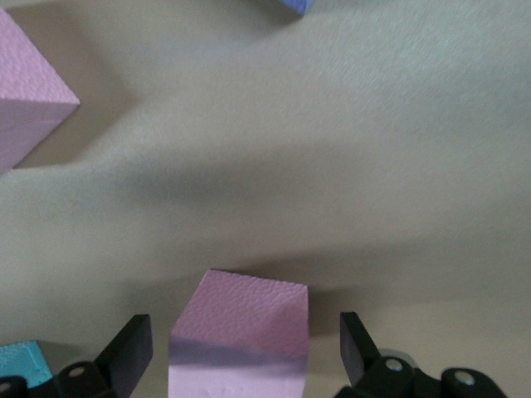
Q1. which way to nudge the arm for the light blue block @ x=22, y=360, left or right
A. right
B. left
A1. B

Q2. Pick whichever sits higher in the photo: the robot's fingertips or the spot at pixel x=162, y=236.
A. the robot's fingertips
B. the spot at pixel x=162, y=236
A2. B

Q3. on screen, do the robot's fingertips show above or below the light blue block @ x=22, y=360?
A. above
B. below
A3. A

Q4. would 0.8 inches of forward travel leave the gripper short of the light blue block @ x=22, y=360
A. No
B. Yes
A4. B

